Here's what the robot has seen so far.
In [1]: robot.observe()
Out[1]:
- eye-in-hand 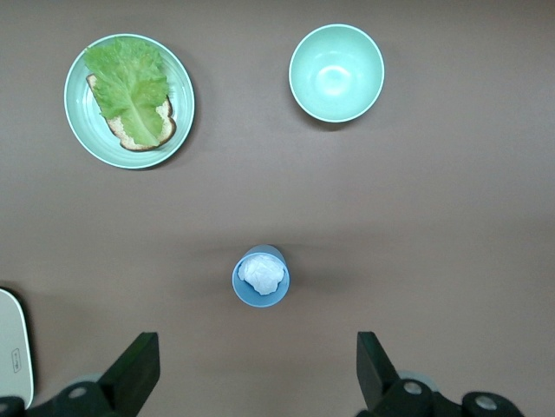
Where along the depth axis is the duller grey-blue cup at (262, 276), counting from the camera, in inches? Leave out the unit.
19.6
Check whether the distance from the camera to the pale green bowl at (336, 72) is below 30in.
Yes.
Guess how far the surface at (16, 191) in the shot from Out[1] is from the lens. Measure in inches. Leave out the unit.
21.7
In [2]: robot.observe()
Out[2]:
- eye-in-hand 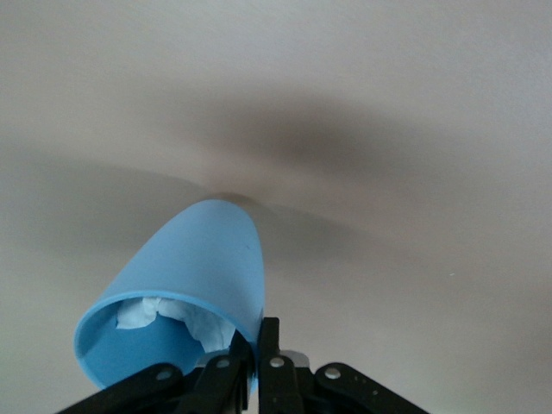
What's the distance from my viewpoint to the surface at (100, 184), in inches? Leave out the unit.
9.5
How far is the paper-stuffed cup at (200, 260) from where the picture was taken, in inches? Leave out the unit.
5.8
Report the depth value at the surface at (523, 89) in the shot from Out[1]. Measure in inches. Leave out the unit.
20.6
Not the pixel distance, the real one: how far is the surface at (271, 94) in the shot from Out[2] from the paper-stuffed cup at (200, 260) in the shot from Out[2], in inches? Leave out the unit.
4.7
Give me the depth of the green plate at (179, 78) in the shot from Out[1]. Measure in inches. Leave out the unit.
20.4
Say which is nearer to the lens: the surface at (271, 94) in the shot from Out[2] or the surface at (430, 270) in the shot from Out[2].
surface at (271, 94) in the shot from Out[2]
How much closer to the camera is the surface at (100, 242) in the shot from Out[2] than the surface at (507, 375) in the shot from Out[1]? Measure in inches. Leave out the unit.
12.6
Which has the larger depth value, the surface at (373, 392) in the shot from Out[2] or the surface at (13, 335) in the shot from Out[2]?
surface at (13, 335) in the shot from Out[2]
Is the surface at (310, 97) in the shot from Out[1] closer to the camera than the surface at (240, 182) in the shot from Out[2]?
No.
